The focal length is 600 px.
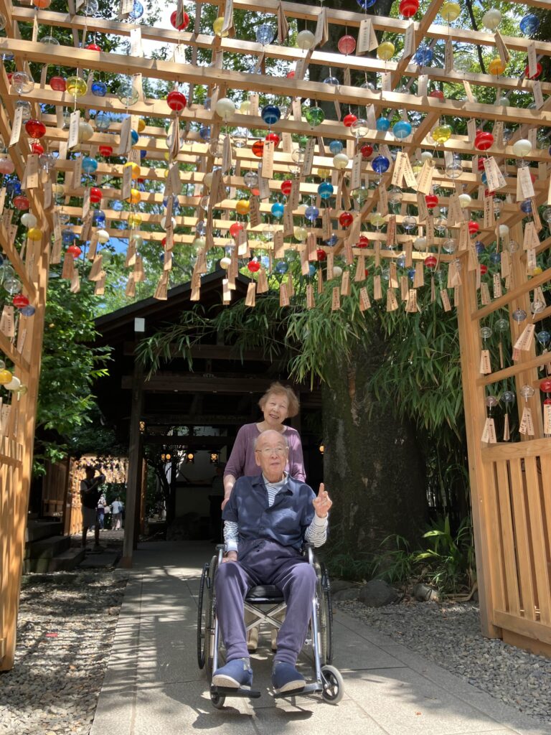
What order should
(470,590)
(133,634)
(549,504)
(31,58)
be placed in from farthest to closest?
1. (470,590)
2. (133,634)
3. (549,504)
4. (31,58)

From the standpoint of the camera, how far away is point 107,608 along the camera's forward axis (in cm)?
484

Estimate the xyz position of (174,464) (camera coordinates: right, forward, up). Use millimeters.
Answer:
(-2441, 14586, -2337)

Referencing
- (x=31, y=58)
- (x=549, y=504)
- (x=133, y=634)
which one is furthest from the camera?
(x=133, y=634)

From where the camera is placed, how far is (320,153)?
9.46 ft

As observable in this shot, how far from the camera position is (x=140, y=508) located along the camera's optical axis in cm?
1441

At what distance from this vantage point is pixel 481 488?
3.36 meters

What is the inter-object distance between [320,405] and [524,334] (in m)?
5.68

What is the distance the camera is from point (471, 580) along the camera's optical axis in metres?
4.56

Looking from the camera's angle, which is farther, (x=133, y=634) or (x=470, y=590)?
(x=470, y=590)

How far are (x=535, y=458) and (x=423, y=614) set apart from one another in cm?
166

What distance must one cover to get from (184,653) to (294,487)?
1.09 meters

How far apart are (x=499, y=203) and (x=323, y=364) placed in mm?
2760

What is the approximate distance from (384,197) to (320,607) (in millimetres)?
1891

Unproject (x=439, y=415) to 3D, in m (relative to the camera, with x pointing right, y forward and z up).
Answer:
(1.23, 4.52, -0.36)

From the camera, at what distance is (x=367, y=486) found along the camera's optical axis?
17.5 feet

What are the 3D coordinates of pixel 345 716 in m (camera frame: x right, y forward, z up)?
(0.25, 2.15, -1.25)

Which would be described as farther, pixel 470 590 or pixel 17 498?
pixel 470 590

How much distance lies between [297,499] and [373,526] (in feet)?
8.96

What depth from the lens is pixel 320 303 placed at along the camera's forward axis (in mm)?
4906

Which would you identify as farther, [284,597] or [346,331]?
[346,331]

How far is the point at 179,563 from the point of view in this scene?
732cm

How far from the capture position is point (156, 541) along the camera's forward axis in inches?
481
